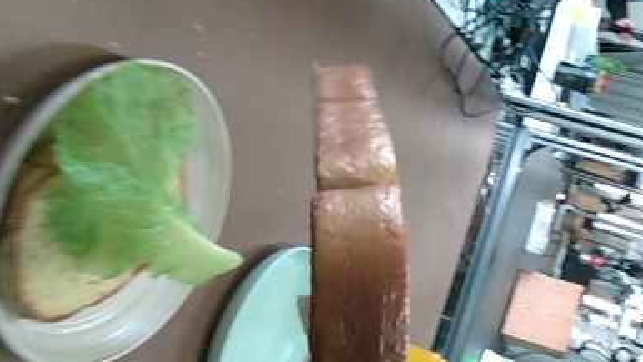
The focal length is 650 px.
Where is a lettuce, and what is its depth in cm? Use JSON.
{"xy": [124, 135], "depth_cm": 36.4}
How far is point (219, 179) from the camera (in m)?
0.485
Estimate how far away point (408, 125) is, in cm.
95.6
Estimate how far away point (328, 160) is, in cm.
13.0
